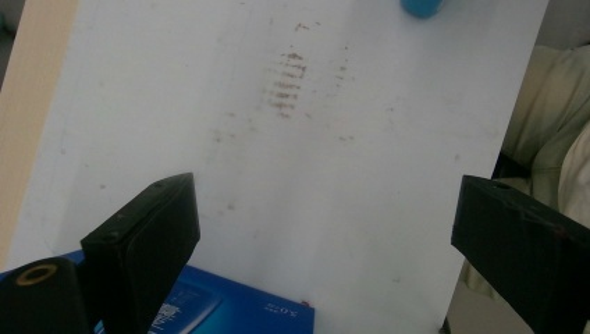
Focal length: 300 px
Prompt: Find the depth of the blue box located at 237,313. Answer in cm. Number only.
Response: 27.7

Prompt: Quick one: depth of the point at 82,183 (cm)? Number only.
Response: 35.2

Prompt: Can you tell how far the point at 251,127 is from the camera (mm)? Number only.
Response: 335

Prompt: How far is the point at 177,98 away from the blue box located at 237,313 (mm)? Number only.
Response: 237

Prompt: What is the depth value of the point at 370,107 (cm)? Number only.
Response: 32.4

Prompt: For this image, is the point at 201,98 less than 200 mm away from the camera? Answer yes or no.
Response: no

